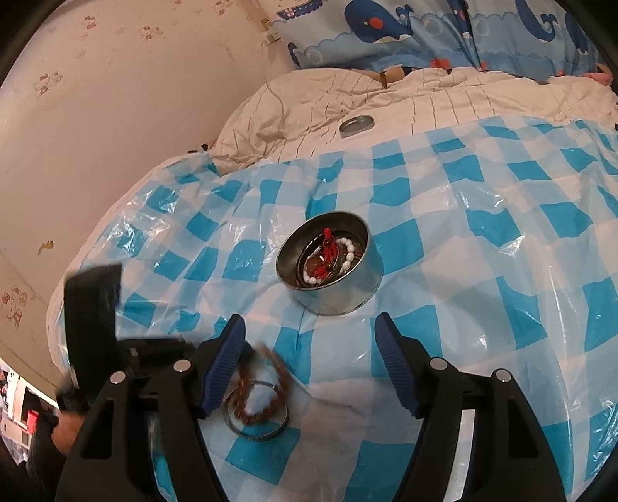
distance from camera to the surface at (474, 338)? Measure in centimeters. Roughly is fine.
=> Around 13cm.
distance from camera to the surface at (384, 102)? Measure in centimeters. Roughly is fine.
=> Around 59cm.
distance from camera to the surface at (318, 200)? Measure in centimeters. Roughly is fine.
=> Around 36cm.
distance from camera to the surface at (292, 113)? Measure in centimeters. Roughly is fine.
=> Around 73cm.
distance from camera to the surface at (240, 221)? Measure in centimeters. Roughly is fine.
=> Around 36cm.
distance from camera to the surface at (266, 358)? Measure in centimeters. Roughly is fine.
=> Around 22cm.
